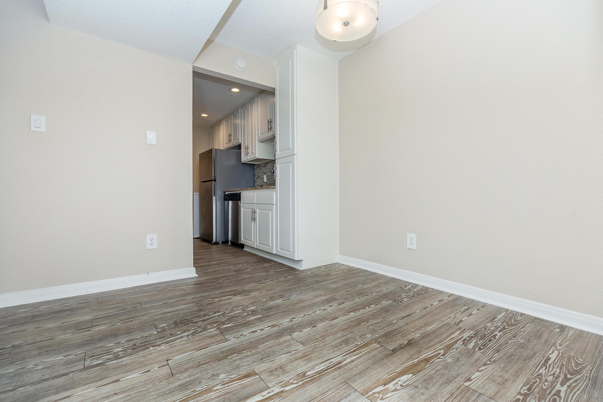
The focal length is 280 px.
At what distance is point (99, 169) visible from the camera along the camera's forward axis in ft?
7.10

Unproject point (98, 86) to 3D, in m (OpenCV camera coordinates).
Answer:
(-1.55, -0.88, 2.15)

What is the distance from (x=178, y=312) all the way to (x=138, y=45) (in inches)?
81.8

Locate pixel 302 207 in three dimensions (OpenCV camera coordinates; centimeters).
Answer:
(1, 7, 280)

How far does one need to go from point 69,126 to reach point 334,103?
2.35 meters

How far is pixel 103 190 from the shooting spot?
2180mm

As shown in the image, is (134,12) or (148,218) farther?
(148,218)

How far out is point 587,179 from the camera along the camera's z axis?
1.51m

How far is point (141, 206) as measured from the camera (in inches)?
92.1

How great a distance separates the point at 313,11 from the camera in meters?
2.29

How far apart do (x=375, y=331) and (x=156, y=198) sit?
2010 millimetres

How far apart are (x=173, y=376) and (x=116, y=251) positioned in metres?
1.50

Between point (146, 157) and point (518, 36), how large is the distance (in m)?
2.81

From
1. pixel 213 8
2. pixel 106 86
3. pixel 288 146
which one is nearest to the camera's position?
pixel 213 8

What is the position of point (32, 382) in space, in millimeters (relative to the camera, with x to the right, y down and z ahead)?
(-1036, 699, 1081)

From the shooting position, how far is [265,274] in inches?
103

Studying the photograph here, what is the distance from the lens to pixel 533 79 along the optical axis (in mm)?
1697

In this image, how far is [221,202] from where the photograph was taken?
4.36 m

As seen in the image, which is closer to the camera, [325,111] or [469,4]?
[469,4]

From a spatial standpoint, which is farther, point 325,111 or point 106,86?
point 325,111

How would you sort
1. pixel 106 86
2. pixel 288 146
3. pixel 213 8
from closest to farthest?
pixel 213 8 → pixel 106 86 → pixel 288 146

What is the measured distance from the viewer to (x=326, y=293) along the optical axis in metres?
2.07

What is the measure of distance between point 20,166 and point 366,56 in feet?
9.54
